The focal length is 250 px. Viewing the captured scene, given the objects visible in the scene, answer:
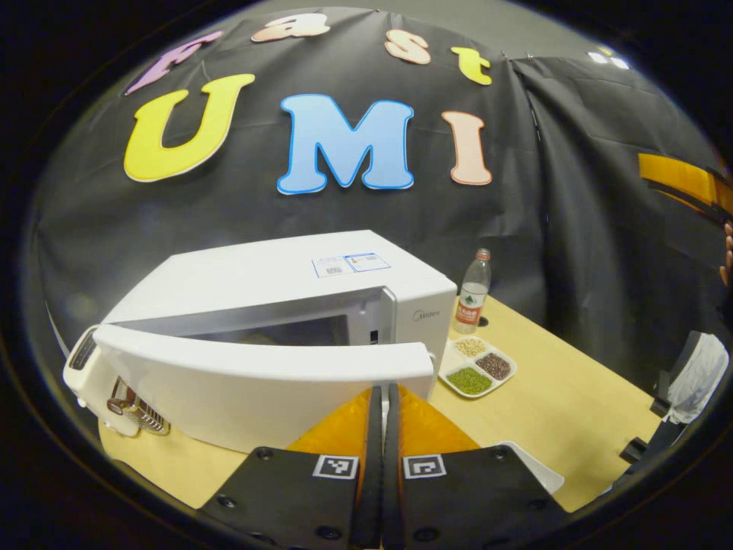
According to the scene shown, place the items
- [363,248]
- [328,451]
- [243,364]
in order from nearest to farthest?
[328,451], [243,364], [363,248]

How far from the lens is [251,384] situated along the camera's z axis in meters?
0.124

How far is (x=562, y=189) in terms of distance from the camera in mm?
631

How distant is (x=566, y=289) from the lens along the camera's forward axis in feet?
2.317

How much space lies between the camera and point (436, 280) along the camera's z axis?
10.19 inches

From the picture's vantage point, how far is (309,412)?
5.35 inches

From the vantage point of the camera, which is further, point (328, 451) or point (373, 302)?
point (373, 302)

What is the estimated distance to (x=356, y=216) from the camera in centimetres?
60.7

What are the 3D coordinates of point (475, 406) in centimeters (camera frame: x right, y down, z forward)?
(19.1, 27.0, 34.7)

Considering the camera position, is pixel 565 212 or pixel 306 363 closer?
pixel 306 363

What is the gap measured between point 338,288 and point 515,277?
0.803m

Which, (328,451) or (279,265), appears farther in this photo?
(279,265)

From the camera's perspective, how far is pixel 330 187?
0.558 m

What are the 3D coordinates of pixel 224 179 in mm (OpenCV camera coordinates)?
(-327, -244, 447)

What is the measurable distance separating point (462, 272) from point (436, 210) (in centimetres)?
25.1

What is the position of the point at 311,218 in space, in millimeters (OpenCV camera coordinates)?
(-135, -154, 567)

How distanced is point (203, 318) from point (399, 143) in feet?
2.094

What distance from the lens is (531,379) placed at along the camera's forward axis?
0.385m

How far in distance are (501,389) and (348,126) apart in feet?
2.511

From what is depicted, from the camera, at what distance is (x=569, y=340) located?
2.292 ft

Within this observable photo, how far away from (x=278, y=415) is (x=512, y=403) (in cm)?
42.1

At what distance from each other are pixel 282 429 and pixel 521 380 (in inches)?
18.54

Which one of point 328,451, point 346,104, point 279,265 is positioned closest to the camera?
point 328,451
